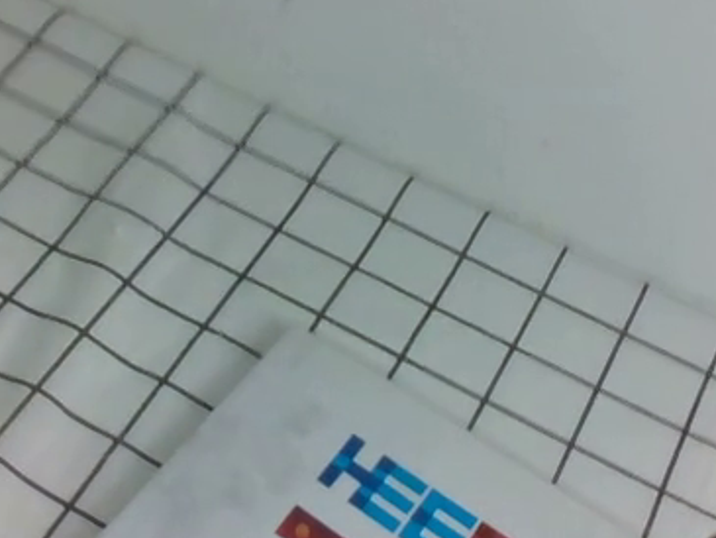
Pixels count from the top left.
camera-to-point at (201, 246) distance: 647 mm
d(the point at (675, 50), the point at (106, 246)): 304 mm
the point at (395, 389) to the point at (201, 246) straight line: 136 mm
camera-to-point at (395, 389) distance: 602 mm
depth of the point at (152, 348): 602 mm
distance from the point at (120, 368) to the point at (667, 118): 295 mm
